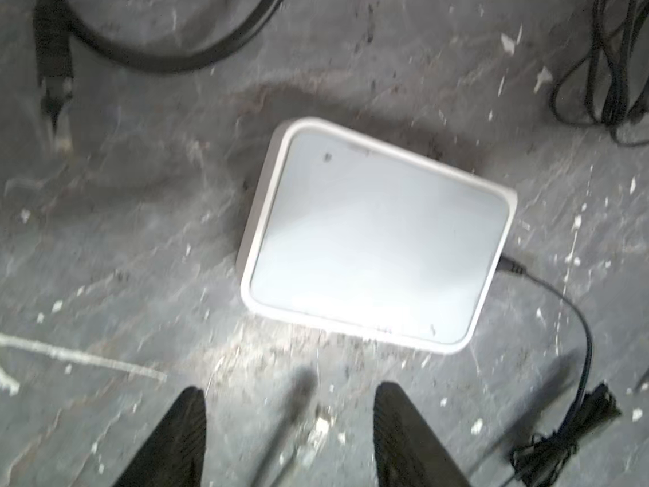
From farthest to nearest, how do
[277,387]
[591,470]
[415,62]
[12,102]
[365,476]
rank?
[591,470] > [365,476] > [277,387] > [415,62] > [12,102]

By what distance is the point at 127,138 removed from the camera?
0.439ft

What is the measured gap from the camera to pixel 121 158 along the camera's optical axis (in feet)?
0.44

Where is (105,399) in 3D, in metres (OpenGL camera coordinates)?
(-0.091, -0.059, -0.159)

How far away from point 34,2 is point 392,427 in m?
0.16

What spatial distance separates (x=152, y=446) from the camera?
0.244ft

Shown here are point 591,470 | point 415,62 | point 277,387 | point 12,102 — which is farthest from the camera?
point 591,470

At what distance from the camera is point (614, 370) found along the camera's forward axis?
248 mm

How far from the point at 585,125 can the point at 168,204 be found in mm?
198

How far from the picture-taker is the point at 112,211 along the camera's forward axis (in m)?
0.14

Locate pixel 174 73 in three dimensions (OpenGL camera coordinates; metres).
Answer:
(-0.053, 0.056, -0.125)

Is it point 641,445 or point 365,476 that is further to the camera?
point 641,445

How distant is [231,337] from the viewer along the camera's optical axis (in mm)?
169

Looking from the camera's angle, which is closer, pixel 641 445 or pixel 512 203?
pixel 512 203

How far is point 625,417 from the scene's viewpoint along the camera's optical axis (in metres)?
0.26

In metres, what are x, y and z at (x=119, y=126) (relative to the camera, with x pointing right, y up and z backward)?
(-0.076, 0.040, -0.132)

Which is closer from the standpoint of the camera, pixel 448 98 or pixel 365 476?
pixel 448 98

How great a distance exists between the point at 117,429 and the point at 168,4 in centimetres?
16.1

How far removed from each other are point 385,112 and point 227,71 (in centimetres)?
6.8

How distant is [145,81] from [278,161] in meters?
0.06

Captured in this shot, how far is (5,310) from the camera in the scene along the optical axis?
137 millimetres

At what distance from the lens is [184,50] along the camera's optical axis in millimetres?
131

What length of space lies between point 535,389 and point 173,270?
0.20m
